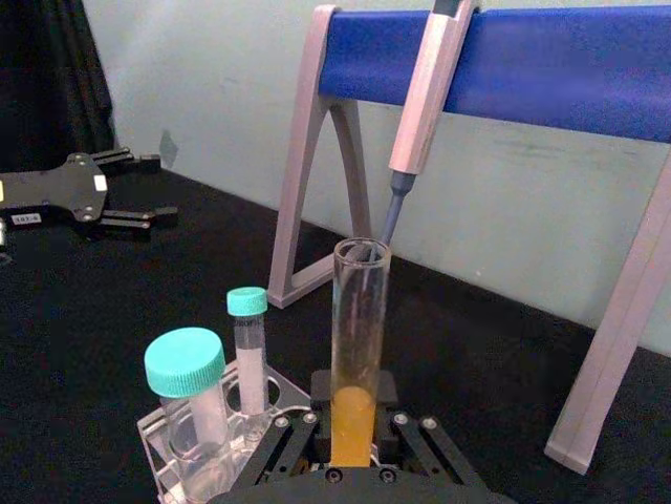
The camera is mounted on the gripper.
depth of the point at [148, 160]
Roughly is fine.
0.39 meters
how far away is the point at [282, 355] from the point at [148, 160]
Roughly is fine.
0.22 meters
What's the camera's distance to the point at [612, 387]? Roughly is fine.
0.25 meters
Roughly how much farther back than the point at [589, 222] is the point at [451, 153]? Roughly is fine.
0.06 meters
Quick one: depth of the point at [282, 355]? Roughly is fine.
0.36 meters
